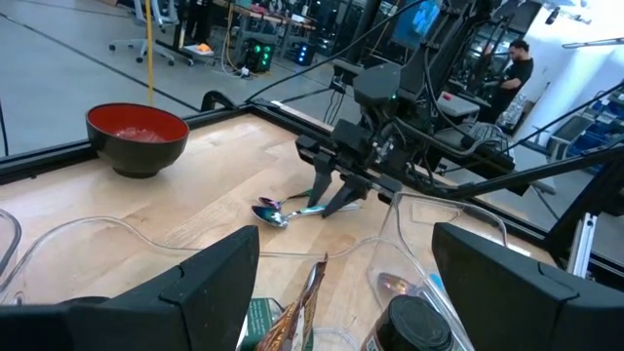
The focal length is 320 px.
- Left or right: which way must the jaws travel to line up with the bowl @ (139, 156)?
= left
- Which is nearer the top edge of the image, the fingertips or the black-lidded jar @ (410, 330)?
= the fingertips
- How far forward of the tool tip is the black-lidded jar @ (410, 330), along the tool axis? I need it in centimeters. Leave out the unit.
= 5.4
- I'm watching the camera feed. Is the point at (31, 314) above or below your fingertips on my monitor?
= below
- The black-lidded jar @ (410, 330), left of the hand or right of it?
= right
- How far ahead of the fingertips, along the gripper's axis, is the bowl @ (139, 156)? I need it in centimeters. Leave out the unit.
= 25.2
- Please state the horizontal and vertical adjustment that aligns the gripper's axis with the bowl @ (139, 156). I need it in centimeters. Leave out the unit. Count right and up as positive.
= [-21.3, -4.4]
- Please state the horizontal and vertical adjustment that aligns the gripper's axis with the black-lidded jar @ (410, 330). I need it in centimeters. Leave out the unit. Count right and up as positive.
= [4.9, -9.8]
